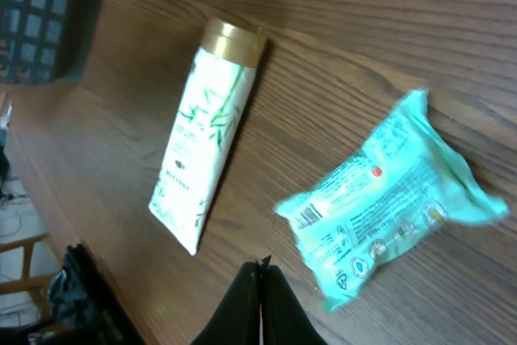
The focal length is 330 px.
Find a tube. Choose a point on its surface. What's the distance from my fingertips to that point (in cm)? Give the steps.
Where the fingertips would meet: at (261, 281), depth ≈ 9.5 cm
Tube: at (226, 61), depth ≈ 24.4 cm
Forward = object depth - fingertip depth = 24.4 - 9.5 = 14.9 cm
Right of the fingertips ≈ -2.7 cm
Down from the fingertips ≈ -10.8 cm
Distance = √(forward² + right² + down²) = √(14.9² + (-2.7)² + (-10.8)²) = 18.6 cm
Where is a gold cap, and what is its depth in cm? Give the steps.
Position in the image: (235, 44)
Edge pixels: (203, 35), (261, 49)
Size in the image = √((261 - 203)² + (49 - 35)²) = 60 px
Actual size ≈ 4.5 cm
Distance from the camera = focal length × actual size / size in the image = 330 × 4.5 / 60 = 24.8 cm
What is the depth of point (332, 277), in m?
0.20
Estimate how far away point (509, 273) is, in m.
0.17
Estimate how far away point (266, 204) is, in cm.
27.1
